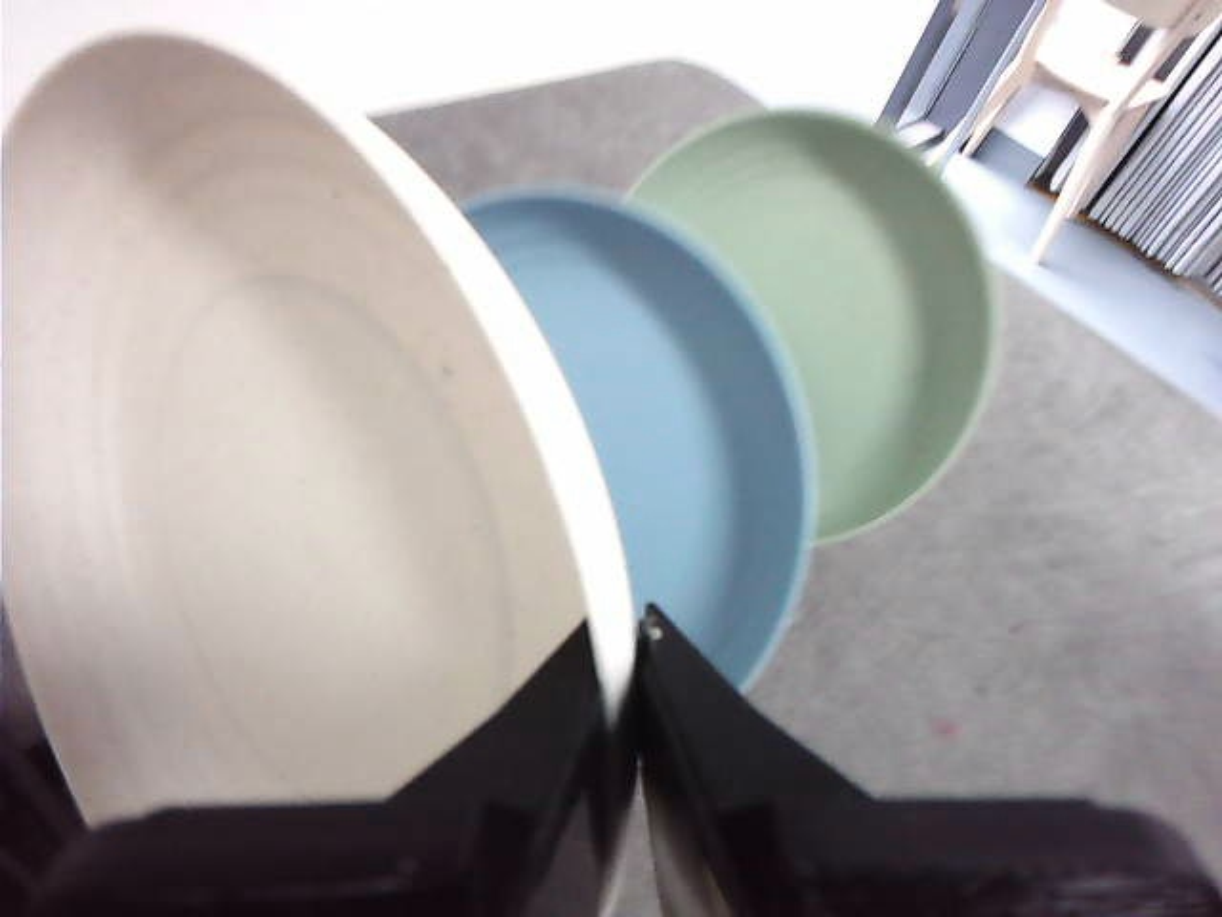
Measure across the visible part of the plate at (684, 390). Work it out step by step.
True size ≈ 16.1 cm
Edge pixels: (586, 193), (777, 639)
Apparent size = √((777 - 586)² + (639 - 193)²) = 485 px
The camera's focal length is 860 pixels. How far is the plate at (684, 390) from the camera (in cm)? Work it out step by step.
Distance = focal length · true size / apparent size = 860 · 16.1 / 485 = 28.5 cm
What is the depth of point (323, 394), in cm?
17.2
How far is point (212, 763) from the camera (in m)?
0.20
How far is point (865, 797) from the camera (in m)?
0.08
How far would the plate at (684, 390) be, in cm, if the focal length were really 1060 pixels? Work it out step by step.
Distance = focal length · true size / apparent size = 1060 · 16.1 / 485 = 35.2 cm
